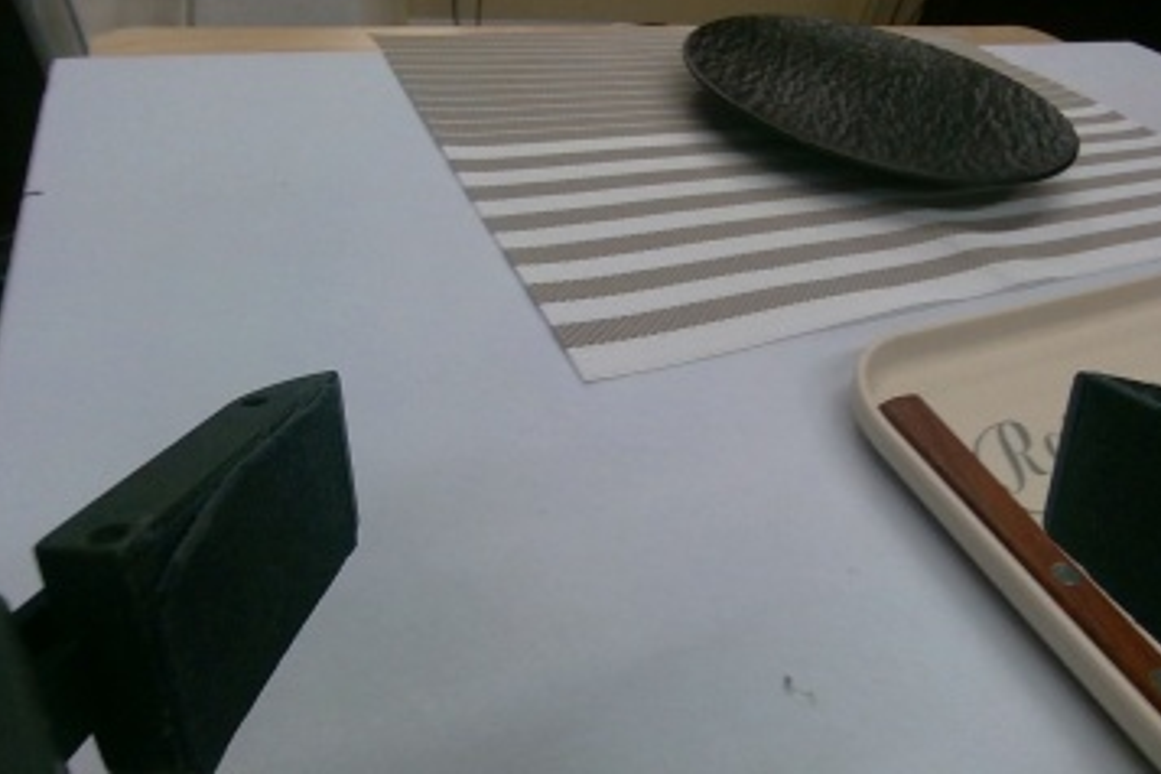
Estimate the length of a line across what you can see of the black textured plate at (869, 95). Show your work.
True size ≈ 20.1 cm
Edges: (691, 36), (1067, 162)
Apparent size = √((1067 - 691)² + (162 - 36)²) = 397 px
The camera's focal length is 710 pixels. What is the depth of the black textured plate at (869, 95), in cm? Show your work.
Depth = focal length × true size / apparent size = 710 × 20.1 / 397 = 35.9 cm
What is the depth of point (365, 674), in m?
0.14
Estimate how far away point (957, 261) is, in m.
0.29
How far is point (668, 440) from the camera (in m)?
0.20
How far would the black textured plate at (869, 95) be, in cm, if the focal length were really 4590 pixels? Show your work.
Depth = focal length × true size / apparent size = 4590 × 20.1 / 397 = 232.4 cm
